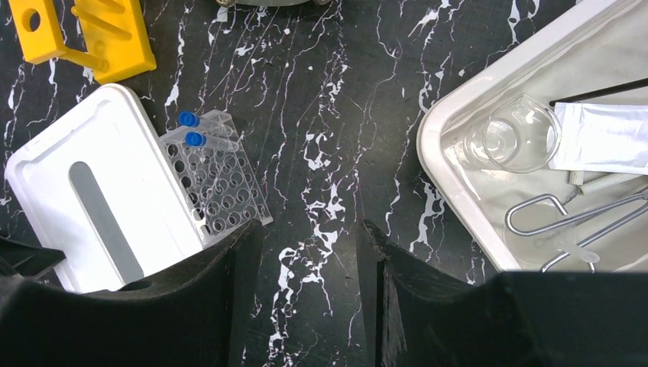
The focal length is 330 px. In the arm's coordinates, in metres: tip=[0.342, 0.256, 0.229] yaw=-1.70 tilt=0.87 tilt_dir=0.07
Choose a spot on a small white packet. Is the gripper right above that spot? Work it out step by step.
Small white packet: pixel (604, 129)
Spot straight below the gripper: (360, 197)
Error right in the picture ~ 0.217 m
Error up in the picture ~ 0.062 m
Picture right, in the arm's axes = (cos(yaw), sin(yaw)) = (cos(-1.70), sin(-1.70)) = (-0.129, -0.992)
Picture up, in the arm's axes = (-sin(yaw), cos(yaw)) = (0.992, -0.129)
Move = error right * picture right + error up * picture up = 0.217 * (-0.129, -0.992) + 0.062 * (0.992, -0.129) = (0.034, -0.223) m
Target = tip + move = (0.342, 0.256) + (0.034, -0.223) = (0.376, 0.033) m
Distance to move = sqrt(0.034**2 + (-0.223)**2) = 0.226 m
Lined up (within 0.02 m)? 0.226 >= 0.02, so no
